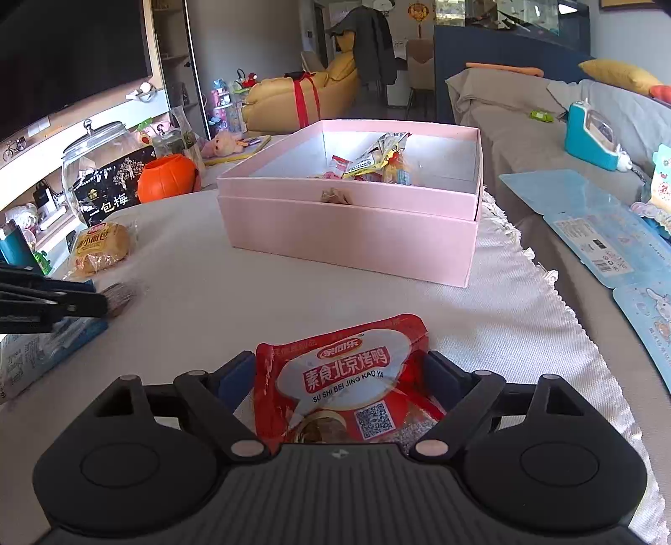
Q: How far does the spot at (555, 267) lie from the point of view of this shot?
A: The spot at (555, 267) sits about 38.4 cm away.
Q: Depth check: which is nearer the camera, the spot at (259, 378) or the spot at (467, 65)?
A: Pretty sure it's the spot at (259, 378).
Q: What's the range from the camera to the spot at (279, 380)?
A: Depth: 12.2 cm.
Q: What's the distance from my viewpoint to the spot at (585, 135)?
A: I'd say 57.4 cm.
